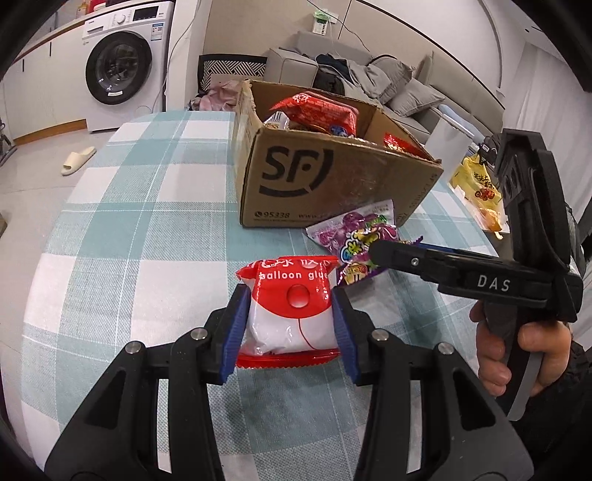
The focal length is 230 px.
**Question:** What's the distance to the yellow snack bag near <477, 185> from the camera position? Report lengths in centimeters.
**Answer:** About 79.9 cm.

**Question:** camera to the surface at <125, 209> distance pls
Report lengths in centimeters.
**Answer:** About 24.7 cm.

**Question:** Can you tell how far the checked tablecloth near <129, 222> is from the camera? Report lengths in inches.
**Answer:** About 9.3 in.

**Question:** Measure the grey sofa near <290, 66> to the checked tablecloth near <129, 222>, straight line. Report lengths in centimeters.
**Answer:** About 145.2 cm.

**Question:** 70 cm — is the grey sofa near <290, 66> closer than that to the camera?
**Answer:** Nope.

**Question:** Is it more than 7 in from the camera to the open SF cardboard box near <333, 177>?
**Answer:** Yep.

